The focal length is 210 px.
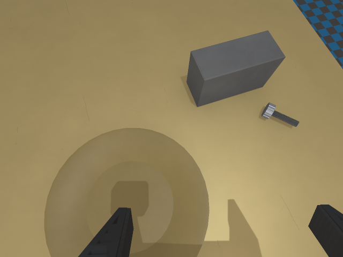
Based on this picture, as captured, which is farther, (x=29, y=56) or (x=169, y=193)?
(x=29, y=56)

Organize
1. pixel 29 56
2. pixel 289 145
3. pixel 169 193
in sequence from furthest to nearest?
pixel 29 56 > pixel 289 145 > pixel 169 193

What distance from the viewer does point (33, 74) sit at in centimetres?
28.7

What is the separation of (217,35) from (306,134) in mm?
183

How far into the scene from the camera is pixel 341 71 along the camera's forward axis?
294 mm

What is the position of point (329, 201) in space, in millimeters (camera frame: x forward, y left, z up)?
(232, -174, -81)

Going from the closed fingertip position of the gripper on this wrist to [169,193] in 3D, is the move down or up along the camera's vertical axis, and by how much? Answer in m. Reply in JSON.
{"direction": "down", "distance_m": 0.023}

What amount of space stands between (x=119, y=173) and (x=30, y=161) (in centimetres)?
10.6

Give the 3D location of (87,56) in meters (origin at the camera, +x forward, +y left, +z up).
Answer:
(0.298, 0.120, 0.101)

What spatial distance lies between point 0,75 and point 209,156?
29.9 cm

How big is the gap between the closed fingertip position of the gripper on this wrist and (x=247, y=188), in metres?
0.135

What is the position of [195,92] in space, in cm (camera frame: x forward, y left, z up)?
(25.6, -3.0, 4.4)

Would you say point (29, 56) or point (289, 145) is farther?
point (29, 56)

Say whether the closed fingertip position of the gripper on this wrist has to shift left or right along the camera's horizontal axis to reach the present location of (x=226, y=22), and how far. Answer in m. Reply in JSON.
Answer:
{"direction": "right", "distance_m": 0.057}

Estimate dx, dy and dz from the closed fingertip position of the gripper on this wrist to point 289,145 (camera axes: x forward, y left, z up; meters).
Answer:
(0.140, -0.115, 0.028)

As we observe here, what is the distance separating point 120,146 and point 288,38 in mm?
289

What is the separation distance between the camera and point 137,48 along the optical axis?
0.304 m

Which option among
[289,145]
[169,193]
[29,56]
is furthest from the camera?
[29,56]

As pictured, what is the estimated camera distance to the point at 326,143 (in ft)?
0.838

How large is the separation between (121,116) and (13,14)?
25.1 cm

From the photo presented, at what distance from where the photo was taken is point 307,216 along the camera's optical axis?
0.226 metres

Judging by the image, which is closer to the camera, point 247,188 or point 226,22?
point 247,188

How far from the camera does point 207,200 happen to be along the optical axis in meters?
0.215

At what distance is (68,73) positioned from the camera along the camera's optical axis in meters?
0.288

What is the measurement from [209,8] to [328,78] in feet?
0.666

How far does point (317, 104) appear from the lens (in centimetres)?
27.5

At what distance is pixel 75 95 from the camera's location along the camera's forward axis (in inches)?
10.86
